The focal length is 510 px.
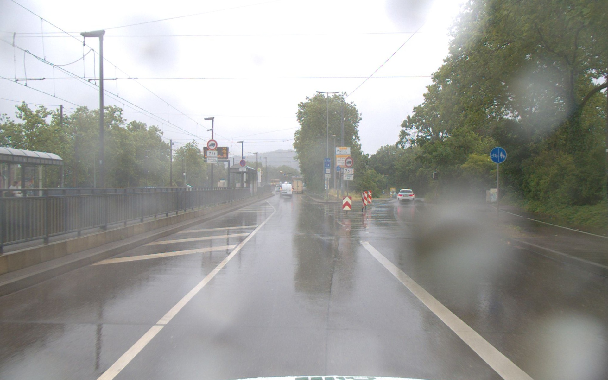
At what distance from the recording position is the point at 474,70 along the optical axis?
2591 cm

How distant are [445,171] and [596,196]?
3221cm

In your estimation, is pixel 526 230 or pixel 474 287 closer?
pixel 474 287

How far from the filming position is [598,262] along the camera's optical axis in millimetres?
10175

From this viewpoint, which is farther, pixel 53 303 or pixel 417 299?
pixel 53 303

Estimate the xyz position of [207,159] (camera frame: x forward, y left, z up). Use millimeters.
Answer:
(28293, 5599, 1448)

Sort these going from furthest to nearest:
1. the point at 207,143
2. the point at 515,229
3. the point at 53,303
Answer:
the point at 207,143 → the point at 515,229 → the point at 53,303

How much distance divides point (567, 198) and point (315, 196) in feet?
42.5

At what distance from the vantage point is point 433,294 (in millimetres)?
7500

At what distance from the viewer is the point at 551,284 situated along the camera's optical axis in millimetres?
8571

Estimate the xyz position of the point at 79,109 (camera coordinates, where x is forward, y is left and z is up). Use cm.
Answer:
(7031, 3157, 1011)

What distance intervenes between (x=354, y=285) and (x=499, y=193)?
87.4ft

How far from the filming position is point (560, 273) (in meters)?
9.69

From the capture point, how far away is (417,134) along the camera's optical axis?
65.0m

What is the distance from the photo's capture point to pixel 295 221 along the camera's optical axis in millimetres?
29323

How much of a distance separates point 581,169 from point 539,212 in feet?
19.4

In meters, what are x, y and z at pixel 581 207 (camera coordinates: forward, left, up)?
(22.19, -11.84, -0.87)

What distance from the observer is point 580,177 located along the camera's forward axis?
23.1 metres

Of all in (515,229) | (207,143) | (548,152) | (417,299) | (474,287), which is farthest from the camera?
(548,152)

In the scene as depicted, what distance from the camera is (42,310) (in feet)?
29.7

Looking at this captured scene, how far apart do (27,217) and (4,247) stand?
2.46ft

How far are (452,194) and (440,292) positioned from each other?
4962 centimetres

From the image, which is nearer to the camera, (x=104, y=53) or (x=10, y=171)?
(x=104, y=53)
